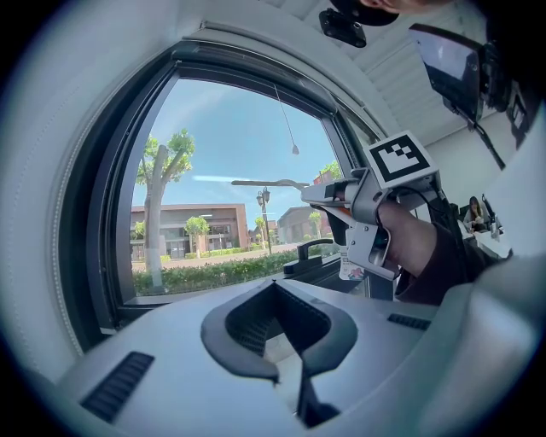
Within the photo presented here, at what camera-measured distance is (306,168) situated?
504mm

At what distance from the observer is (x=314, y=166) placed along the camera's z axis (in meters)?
0.53

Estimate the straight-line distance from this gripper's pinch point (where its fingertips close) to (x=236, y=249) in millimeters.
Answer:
232

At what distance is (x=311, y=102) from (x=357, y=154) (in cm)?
34.9

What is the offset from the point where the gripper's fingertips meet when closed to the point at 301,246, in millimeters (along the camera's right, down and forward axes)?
(66, 18, 208)

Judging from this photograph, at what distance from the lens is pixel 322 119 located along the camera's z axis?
24.84 inches

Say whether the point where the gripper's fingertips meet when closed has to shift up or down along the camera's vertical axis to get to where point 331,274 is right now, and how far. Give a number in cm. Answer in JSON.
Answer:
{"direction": "down", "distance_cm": 9.4}

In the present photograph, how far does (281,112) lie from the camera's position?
1.713 ft

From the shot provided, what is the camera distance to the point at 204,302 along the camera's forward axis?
0.213 feet

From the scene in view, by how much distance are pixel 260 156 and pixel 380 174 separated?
38.5 centimetres

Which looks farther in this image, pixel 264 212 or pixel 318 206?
pixel 264 212

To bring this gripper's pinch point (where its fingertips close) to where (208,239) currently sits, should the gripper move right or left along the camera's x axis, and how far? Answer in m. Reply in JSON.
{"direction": "left", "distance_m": 0.163}

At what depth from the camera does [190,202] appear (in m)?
0.29

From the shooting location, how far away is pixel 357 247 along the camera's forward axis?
0.439 ft

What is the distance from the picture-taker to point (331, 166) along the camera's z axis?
23.04 inches

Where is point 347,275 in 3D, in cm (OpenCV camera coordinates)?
(11.1, 8.5, 16.6)

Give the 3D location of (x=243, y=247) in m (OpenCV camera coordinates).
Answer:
(-0.076, 0.078, 0.326)

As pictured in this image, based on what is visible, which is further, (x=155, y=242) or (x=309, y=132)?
(x=309, y=132)

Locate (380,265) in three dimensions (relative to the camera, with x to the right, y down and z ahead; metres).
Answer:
(0.117, 0.051, 0.111)

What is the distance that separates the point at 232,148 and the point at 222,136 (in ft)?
0.20

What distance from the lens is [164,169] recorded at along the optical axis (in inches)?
10.75

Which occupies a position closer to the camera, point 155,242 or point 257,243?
point 155,242

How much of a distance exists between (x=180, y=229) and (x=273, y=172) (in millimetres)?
327

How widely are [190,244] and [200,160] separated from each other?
0.23 metres

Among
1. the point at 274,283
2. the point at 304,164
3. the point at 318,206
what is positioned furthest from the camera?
the point at 304,164

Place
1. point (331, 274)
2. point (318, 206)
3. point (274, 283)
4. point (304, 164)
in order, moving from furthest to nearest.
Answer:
1. point (304, 164)
2. point (331, 274)
3. point (318, 206)
4. point (274, 283)

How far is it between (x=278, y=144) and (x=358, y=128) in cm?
182.9
